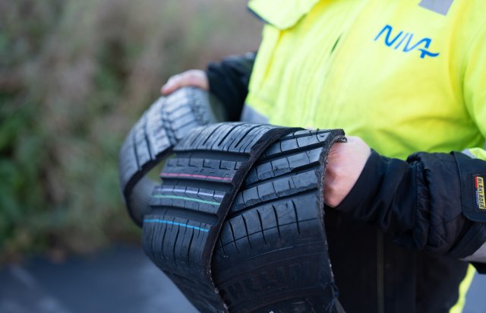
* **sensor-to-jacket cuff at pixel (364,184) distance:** 120 centimeters
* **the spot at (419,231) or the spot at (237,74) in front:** the spot at (419,231)
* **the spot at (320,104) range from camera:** 135 centimeters
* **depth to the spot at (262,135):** 119 centimeters
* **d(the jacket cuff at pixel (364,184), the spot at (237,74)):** 61 centimeters
